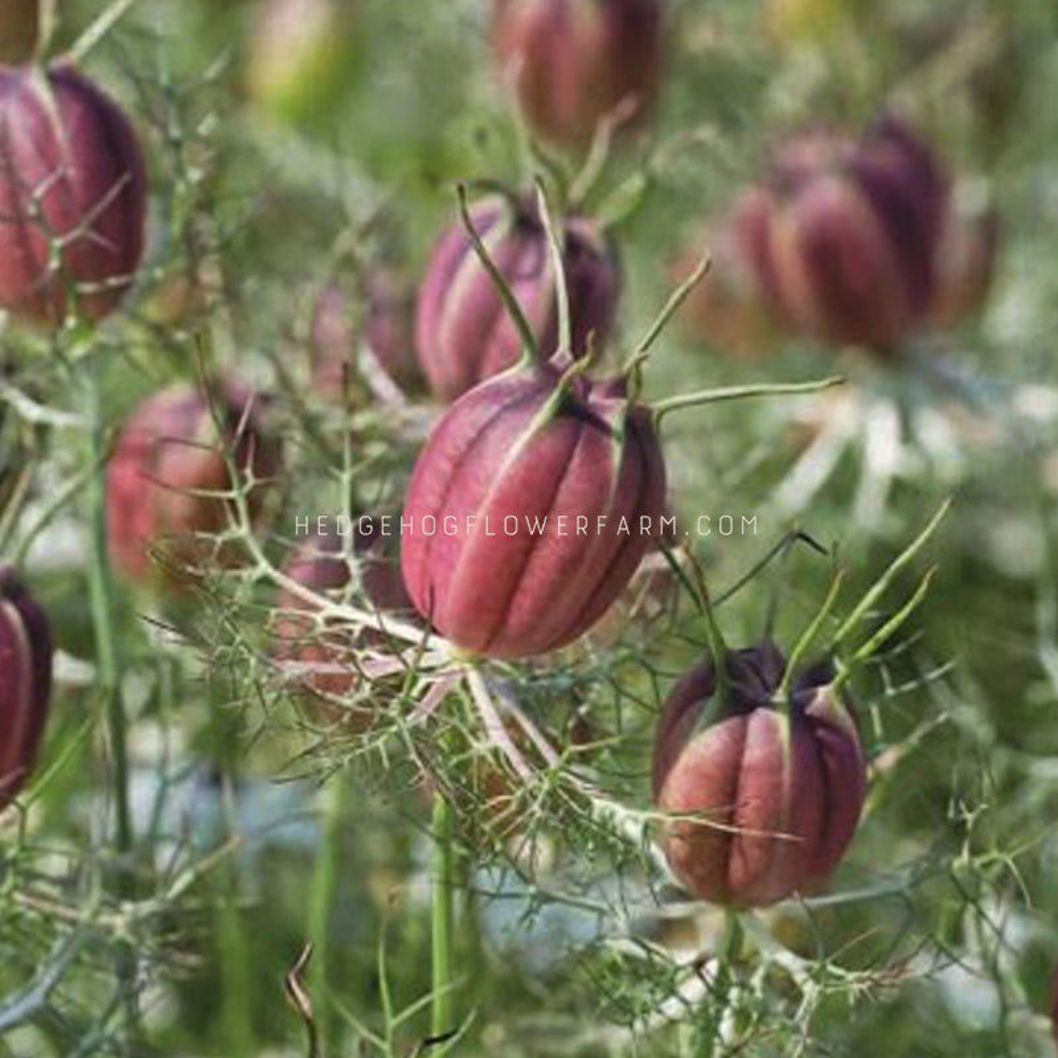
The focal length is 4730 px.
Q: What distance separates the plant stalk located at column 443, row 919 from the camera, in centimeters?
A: About 41.9 centimeters from the camera.
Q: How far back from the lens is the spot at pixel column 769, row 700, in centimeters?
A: Maybe 40.3 centimeters.
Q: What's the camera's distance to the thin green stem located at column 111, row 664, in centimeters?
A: Looks like 47.4 centimeters.
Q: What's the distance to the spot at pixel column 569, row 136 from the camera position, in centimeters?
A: Its depth is about 64.4 centimeters.
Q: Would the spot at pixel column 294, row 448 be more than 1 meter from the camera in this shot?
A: No.
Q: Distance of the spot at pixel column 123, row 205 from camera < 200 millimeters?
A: No.
